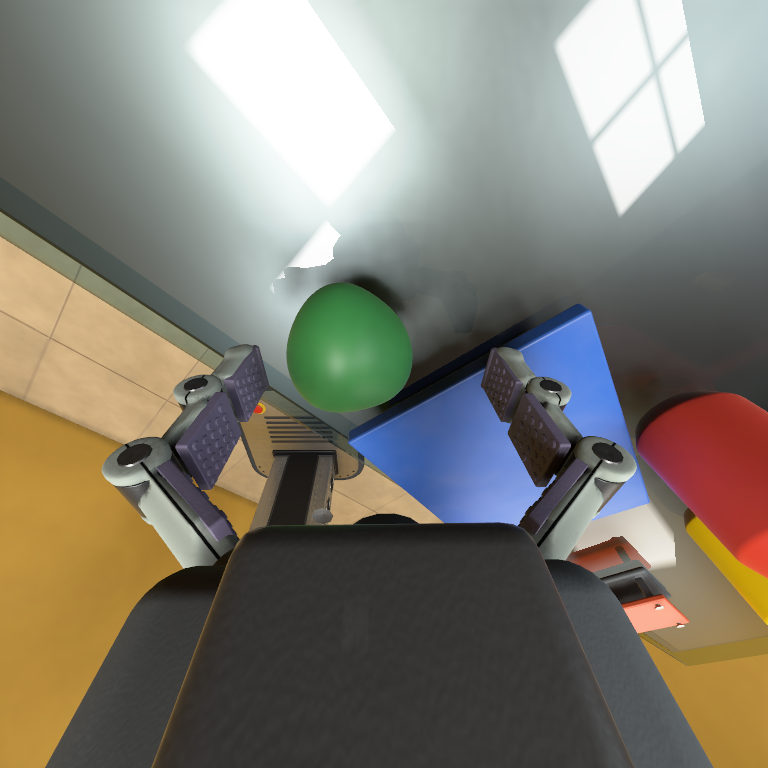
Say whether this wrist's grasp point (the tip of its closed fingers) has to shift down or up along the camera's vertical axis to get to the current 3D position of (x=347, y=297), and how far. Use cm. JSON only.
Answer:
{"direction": "up", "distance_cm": 2.5}

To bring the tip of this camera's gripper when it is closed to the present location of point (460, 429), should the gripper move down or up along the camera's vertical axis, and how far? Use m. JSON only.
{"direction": "down", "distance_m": 0.039}

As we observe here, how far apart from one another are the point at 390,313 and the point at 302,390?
0.164 ft

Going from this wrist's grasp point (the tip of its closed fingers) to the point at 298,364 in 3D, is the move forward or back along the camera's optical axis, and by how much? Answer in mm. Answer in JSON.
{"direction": "back", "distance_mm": 27}

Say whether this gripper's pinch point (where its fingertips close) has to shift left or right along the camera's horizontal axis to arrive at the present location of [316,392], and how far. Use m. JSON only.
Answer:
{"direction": "left", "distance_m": 0.023}

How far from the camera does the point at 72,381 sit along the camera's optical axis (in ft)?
3.643

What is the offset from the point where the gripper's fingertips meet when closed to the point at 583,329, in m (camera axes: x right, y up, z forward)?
(0.107, 0.019, 0.010)

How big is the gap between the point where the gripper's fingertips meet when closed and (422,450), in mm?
90

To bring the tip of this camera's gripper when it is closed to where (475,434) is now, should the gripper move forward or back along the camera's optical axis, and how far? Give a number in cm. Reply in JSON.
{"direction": "forward", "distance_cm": 5.5}

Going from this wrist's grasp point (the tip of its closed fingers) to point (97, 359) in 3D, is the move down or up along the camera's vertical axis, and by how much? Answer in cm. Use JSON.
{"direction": "up", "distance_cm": 8.1}

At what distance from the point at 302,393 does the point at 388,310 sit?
5.2cm

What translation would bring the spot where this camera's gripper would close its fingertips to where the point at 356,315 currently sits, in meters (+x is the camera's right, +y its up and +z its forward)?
(-0.007, 0.017, -0.031)

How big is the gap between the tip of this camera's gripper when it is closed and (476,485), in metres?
0.149

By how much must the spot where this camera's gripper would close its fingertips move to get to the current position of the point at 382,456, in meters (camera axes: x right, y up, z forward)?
(0.003, -0.061, 0.066)

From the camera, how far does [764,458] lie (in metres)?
0.145

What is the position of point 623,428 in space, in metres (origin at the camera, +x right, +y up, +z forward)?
(0.162, -0.030, 0.194)

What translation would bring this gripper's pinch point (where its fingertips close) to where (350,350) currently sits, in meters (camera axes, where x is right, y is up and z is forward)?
(-0.009, 0.003, -0.034)

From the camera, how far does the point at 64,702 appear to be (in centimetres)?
84.8

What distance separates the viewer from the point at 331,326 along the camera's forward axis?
10.5cm

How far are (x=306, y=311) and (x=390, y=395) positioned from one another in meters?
0.050
